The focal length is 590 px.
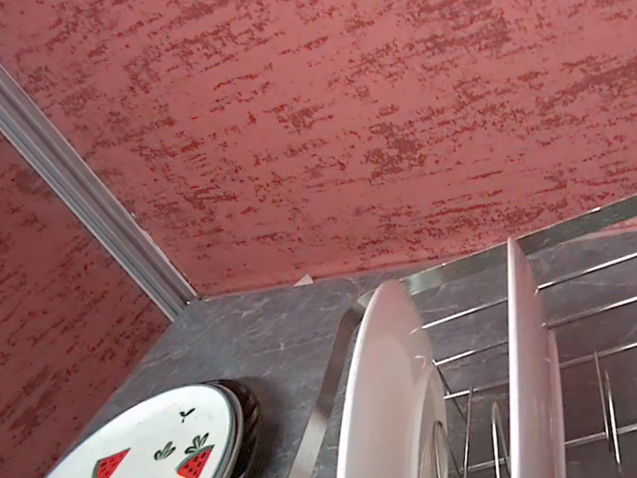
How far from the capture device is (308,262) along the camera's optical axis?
748mm

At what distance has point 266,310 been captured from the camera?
727mm

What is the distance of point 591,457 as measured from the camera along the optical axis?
0.331m

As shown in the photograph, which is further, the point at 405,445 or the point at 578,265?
the point at 578,265

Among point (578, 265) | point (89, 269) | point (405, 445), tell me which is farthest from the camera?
point (89, 269)

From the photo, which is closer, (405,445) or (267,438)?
(405,445)

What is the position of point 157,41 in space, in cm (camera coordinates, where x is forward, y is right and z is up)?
(63.9, -14.1, 17.5)

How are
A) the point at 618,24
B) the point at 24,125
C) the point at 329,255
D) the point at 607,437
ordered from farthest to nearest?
1. the point at 24,125
2. the point at 329,255
3. the point at 618,24
4. the point at 607,437

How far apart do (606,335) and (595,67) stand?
0.191 meters

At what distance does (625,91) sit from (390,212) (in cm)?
27.3

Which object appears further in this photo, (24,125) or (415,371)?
(24,125)

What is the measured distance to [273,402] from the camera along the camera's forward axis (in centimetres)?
57.6

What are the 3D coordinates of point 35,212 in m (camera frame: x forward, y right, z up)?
(0.816, -0.312, 0.026)

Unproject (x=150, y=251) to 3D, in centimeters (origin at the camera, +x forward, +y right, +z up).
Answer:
(87.5, -20.5, -1.8)

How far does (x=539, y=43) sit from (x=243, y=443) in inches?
14.74

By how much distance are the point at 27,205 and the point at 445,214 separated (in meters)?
0.501

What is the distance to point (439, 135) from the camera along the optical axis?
0.535m

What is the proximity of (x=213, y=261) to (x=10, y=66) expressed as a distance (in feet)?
0.952

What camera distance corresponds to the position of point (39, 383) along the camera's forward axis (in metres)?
0.789

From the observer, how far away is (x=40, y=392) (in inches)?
30.98

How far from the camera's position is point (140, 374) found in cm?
77.8

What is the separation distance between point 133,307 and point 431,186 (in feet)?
1.558

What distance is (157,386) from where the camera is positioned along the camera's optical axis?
73.4cm
